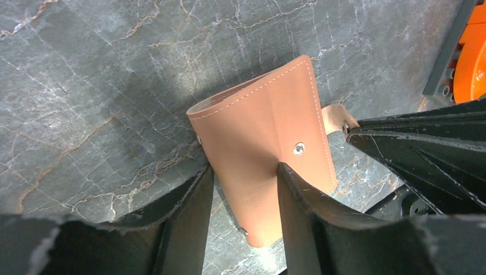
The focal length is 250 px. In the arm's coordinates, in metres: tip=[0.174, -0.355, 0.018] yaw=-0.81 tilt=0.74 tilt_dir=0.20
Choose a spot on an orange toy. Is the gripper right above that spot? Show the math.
Orange toy: at (470, 77)
Going straight down, the gripper lands at: (243, 169)
Offset right in the image: about 0.203 m
Offset up in the image: about 0.050 m
Image right, in the arm's axes = (cos(yaw), sin(yaw)) = (cos(-0.81), sin(-0.81)) = (0.689, -0.724)
Image up, in the arm's axes = (-sin(yaw), cos(yaw)) = (0.724, 0.689)
Move = offset right * image right + offset up * image up = 0.203 * (0.689, -0.724) + 0.050 * (0.724, 0.689) = (0.176, -0.113) m
Goal = tip + move = (0.174, -0.355) + (0.176, -0.113) = (0.350, -0.468) m
Length of the move = sqrt(0.176^2 + (-0.113)^2) = 0.209 m
Lined up (within 0.02 m)? 0.209 >= 0.02, so no
